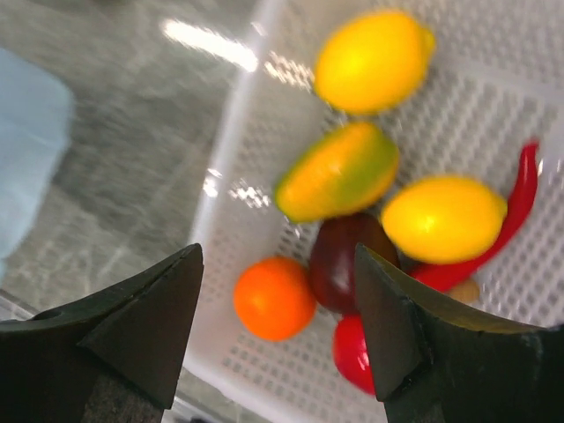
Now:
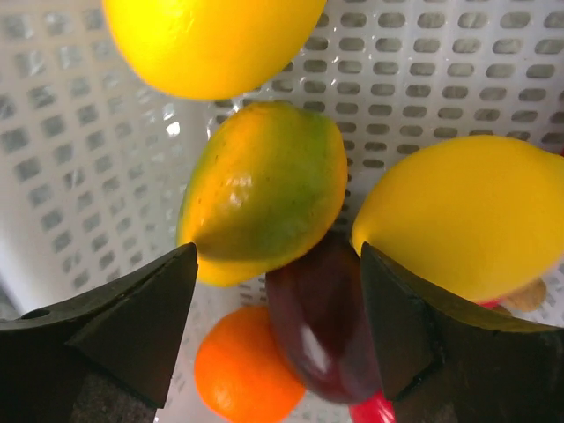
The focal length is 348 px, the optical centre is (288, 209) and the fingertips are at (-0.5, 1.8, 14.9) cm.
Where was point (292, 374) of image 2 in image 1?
[314, 295]
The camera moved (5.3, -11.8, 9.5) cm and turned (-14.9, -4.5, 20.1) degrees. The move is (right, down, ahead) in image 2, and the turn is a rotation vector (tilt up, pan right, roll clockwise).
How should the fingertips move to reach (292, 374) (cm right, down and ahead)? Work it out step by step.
Same point in image 1: (314, 295)
Lens distortion: small
Without the rotation = (314, 295) rotated by (14.9, 4.5, -20.1) degrees = (352, 186)
Disparity in y = 186 - 374 = -188 px
Pixels from centre = 186 - 209 = -23 px
Depth = (focal length * move down - pixels from centre * move ahead) / disparity = (348 * (-11.8) - (-23) * 9.5) / (-188) = (-4106.4 - (-218.5)) / (-188) = -3887.9 / (-188) = 20.7 cm
Right of the camera = (x - centre x) * depth / focal length = (292 - 288) * 20.7 / 348 = 0.2 cm
Down from the camera = (y - centre y) * depth / focal length = (374 - 209) * 20.7 / 348 = 9.8 cm
Offset = (right, down, depth) - fingertips = (0.2, 9.8, 20.7) - (-0.5, 1.8, 14.9) = (0.7, 8.0, 5.8) cm
If I closed now, would that point be between the fingertips? no
